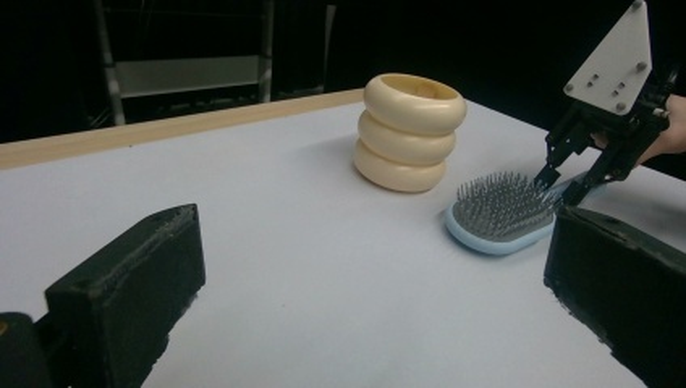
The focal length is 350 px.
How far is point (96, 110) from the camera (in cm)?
148.2
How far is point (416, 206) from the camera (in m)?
0.352
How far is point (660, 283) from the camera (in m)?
0.063
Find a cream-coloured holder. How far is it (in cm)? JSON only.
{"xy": [413, 115], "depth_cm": 31.5}
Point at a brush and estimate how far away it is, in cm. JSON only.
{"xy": [500, 214], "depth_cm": 31.3}
